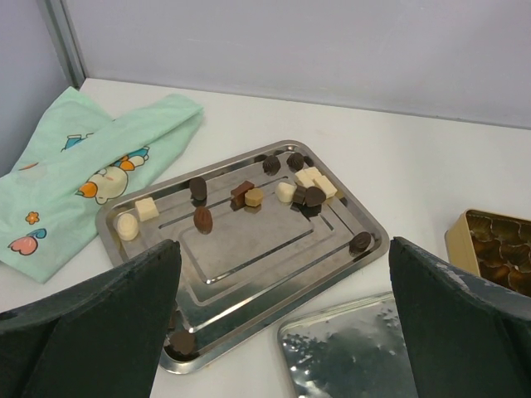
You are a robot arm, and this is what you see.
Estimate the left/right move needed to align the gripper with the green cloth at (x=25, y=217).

Left by 0.320 m

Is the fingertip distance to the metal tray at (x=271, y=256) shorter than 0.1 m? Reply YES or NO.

NO

